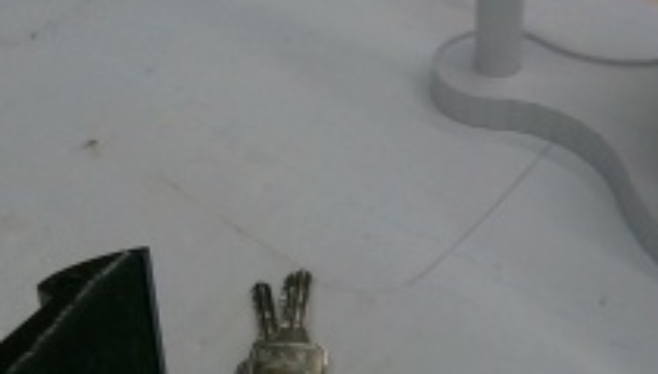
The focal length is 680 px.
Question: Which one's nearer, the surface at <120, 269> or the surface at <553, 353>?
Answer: The surface at <120, 269>.

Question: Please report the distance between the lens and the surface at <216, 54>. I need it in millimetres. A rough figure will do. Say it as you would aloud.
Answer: Three hundred fifty-nine millimetres.

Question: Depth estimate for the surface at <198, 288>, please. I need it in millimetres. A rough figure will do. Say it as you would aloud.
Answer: Two hundred forty-six millimetres.

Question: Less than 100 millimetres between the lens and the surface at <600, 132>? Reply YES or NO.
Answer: NO.

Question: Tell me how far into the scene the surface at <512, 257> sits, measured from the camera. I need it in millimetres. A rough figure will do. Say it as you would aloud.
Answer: Two hundred thirty-six millimetres.

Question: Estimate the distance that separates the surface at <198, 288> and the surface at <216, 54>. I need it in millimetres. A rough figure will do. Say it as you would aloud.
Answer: One hundred fifty-three millimetres.

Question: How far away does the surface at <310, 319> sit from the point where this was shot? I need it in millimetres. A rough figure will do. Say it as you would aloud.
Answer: Two hundred twenty-nine millimetres.

